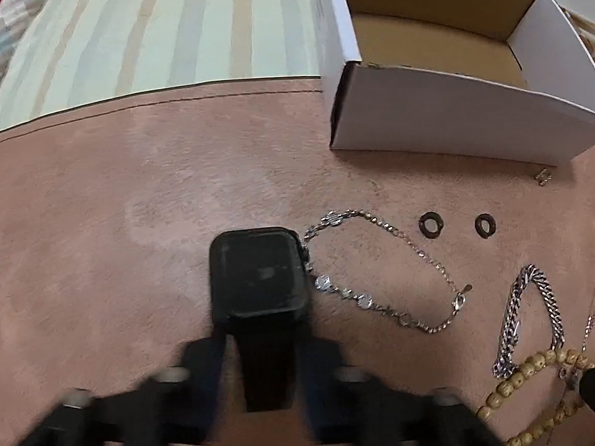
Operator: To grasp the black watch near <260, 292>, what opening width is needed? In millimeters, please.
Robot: 32 mm
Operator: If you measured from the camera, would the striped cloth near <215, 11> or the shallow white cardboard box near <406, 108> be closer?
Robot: the shallow white cardboard box
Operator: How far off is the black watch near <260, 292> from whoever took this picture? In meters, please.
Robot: 0.106 m
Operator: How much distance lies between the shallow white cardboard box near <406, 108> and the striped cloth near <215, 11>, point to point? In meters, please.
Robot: 0.162 m
